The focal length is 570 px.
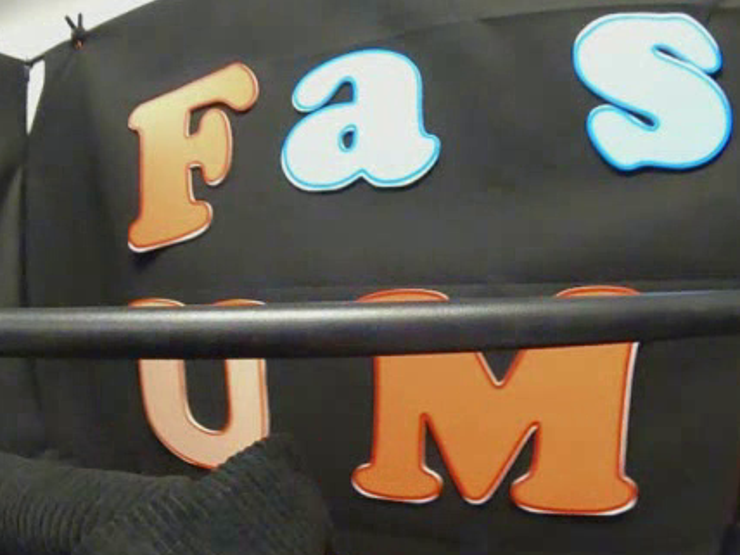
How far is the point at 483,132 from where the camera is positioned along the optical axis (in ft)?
2.405

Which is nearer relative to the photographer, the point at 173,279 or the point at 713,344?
the point at 713,344

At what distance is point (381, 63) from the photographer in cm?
80.4

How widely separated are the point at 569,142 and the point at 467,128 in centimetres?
14.4

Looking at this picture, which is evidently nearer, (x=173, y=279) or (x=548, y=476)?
(x=548, y=476)

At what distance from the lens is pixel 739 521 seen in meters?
0.206

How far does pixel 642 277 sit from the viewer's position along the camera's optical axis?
63.6 centimetres

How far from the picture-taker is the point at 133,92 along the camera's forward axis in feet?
3.358

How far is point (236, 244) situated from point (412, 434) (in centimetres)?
43.5

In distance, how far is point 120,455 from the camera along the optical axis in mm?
919

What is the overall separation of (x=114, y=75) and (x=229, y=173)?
1.578 feet

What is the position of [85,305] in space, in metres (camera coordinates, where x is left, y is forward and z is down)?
(0.567, 1.003, 0.059)

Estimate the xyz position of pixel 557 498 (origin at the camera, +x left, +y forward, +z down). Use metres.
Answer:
(-0.255, 0.646, 0.322)

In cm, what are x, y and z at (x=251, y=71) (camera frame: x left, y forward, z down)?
(19.9, 90.4, -41.6)

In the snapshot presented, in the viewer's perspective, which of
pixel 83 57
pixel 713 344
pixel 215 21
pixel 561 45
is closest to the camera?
pixel 713 344

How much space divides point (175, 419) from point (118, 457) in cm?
18.5

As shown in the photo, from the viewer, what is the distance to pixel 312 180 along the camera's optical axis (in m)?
0.828

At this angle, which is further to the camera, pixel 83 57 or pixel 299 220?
pixel 83 57

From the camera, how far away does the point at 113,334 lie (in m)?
0.170

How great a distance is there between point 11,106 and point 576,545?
161.9 cm

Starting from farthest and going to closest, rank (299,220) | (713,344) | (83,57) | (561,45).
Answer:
(83,57) → (299,220) → (561,45) → (713,344)

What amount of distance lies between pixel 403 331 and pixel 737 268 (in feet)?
2.020

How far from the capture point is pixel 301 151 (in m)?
0.843
